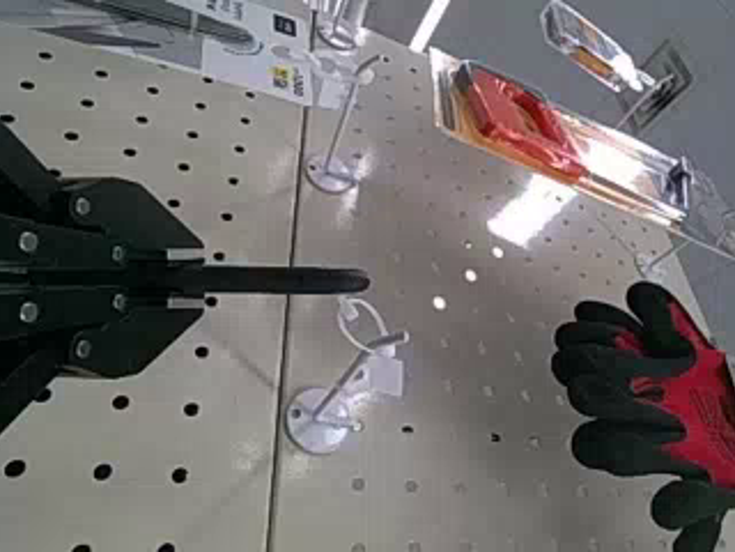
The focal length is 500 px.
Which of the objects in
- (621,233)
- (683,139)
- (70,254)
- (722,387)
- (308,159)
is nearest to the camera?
(70,254)

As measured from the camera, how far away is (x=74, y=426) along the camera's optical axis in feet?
0.69

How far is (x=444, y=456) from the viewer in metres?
0.27

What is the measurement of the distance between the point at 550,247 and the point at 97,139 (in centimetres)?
33.6

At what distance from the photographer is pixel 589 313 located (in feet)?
0.88

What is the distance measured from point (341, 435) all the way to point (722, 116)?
180.1 centimetres

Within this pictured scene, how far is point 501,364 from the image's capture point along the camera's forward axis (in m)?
0.32

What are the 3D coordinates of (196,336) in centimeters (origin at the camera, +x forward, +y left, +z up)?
(24.9, 8.3, -3.0)

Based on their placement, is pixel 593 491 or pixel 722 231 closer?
pixel 593 491

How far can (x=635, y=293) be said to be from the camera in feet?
0.88

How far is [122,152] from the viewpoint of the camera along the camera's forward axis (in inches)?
11.47

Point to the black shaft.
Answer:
[297, 279]

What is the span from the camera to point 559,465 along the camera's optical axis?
294 millimetres

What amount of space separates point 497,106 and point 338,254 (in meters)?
0.13

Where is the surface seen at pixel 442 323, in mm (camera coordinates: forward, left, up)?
(319, -49, -31)

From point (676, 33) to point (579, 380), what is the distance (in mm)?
2080

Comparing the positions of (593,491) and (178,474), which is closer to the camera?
(178,474)

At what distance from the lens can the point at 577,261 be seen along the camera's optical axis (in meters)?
0.42
